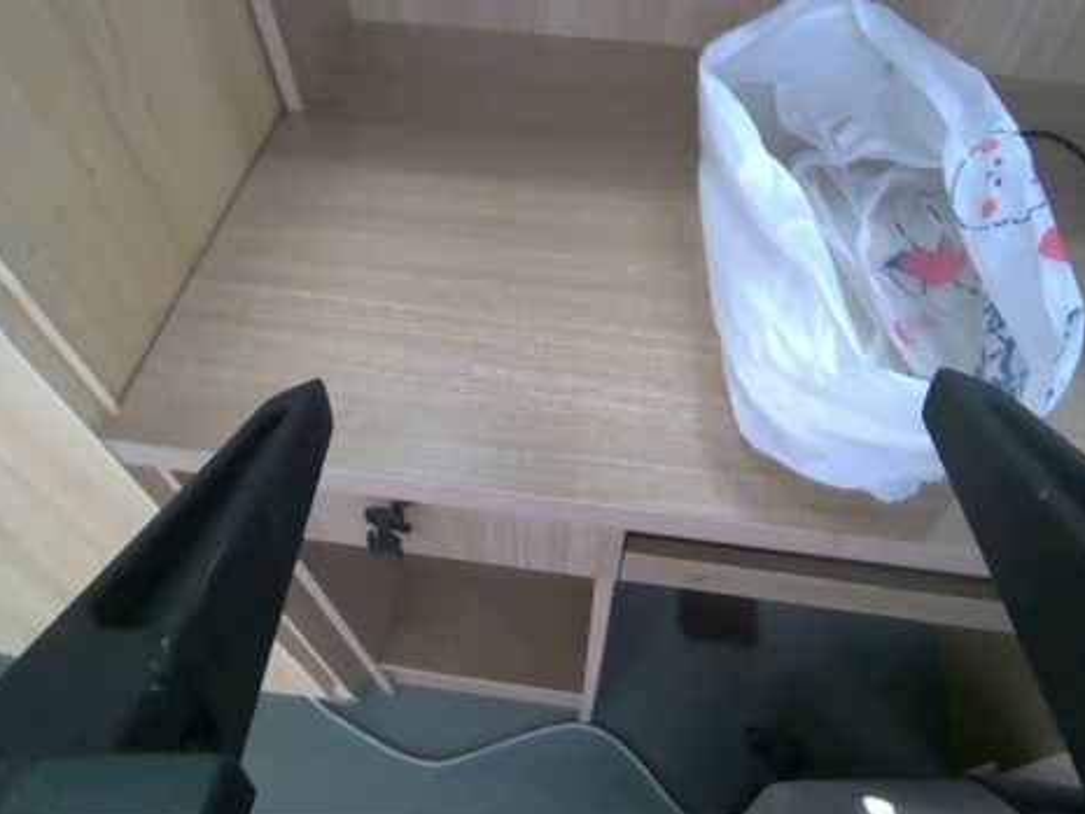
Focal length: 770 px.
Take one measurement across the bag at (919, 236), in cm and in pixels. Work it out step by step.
True size ≈ 18.9 cm
Opposite edges: (709, 274), (1053, 213)
Apparent size = √((1053 − 709)² + (274 − 213)²) = 349 px
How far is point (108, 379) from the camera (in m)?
0.449
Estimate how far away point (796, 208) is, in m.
0.419
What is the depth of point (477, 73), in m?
0.646
